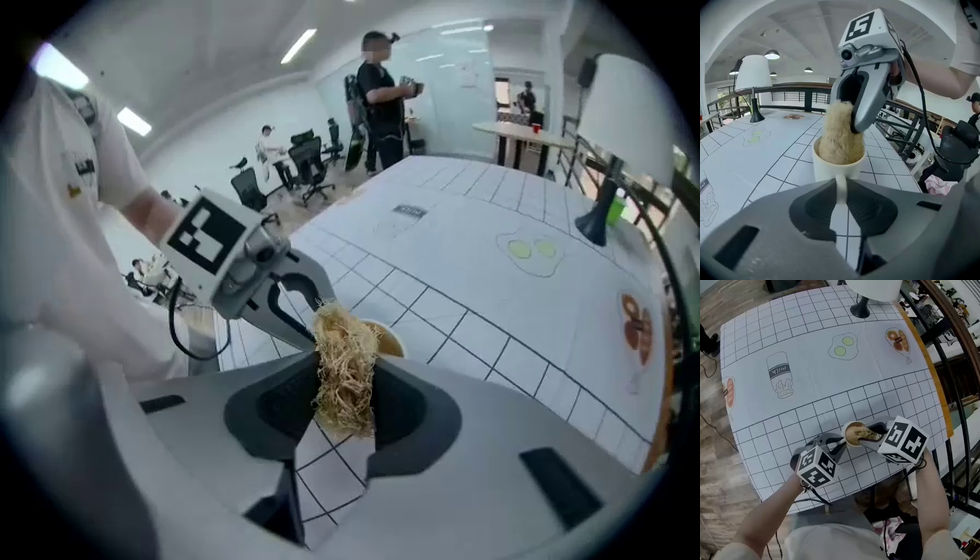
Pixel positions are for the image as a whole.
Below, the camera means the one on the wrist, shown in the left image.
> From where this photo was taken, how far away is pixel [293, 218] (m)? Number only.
2.671
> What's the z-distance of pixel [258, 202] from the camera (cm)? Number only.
270.3
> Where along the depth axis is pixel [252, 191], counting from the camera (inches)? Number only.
101.9
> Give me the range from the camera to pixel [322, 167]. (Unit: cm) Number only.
236.4
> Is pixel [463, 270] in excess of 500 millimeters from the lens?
no
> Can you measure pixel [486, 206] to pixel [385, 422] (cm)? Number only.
47.2
